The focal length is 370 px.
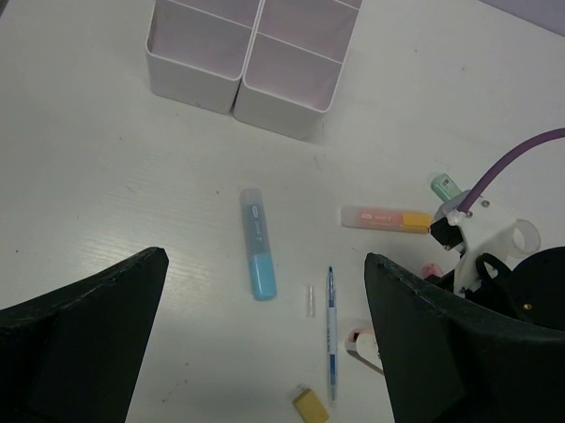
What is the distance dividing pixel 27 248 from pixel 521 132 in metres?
0.649

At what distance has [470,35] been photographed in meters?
0.574

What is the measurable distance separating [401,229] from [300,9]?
0.874ft

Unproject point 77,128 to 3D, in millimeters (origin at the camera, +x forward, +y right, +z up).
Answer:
(375, -211, 86)

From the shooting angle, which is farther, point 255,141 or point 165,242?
point 255,141

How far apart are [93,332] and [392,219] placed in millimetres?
387

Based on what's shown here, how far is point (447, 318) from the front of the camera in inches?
3.11

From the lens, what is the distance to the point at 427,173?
483 millimetres

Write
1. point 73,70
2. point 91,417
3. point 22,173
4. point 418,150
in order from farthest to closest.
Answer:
point 418,150, point 73,70, point 22,173, point 91,417

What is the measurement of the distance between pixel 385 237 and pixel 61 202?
13.87 inches

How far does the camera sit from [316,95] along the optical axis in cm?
41.5

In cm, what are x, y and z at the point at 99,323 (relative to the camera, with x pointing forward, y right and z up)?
(9.5, -4.8, -3.0)

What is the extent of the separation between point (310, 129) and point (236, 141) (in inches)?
3.34

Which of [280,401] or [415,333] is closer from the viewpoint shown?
[415,333]

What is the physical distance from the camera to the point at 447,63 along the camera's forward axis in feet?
1.785

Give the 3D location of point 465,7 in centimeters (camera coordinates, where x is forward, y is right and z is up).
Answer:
(58.6, 28.9, 32.4)

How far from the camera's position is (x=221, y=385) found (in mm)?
353

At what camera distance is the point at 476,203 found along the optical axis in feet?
0.923

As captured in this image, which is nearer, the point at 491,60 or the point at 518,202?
the point at 518,202

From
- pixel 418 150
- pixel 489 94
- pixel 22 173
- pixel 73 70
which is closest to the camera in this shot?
pixel 22 173

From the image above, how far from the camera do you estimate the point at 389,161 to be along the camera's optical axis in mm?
472

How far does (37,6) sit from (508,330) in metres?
0.512

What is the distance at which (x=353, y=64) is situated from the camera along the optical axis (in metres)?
0.495
